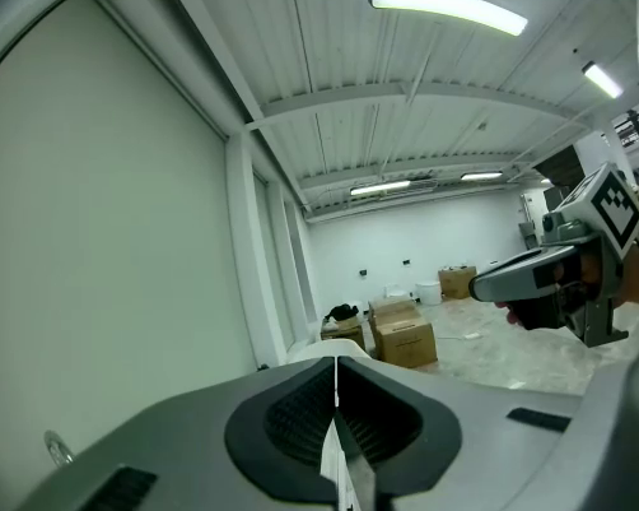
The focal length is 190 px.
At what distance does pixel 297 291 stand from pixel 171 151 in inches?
77.27

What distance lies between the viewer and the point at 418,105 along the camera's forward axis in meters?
1.843

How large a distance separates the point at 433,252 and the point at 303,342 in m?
4.052

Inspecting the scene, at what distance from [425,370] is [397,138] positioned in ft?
9.901

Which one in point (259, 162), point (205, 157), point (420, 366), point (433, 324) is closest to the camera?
point (205, 157)

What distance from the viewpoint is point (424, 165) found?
10.249 ft

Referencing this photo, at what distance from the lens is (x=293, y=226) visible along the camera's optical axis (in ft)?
11.070

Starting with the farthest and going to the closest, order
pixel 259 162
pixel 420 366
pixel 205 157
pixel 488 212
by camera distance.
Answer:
pixel 488 212 → pixel 259 162 → pixel 420 366 → pixel 205 157

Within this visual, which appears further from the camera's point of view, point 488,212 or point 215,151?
point 488,212

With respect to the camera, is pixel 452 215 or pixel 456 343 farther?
pixel 452 215

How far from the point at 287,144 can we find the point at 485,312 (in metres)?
3.978

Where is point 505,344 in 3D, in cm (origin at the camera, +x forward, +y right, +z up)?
(143.4, 204.9, -97.1)

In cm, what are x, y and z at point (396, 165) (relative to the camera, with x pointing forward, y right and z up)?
(316.4, 137.4, 166.6)

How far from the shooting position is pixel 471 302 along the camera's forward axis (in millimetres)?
3159

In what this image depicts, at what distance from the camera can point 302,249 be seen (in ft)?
10.895

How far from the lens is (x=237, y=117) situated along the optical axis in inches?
55.31

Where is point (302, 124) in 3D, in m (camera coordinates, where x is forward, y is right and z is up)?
(2.006, -0.217, 1.524)

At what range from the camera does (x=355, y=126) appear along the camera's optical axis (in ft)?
7.189

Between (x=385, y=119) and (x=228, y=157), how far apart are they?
1.922 metres

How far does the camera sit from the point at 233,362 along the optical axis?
1.058 metres

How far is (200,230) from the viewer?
3.480ft

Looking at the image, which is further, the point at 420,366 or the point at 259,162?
the point at 259,162

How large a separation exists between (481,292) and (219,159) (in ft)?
5.940
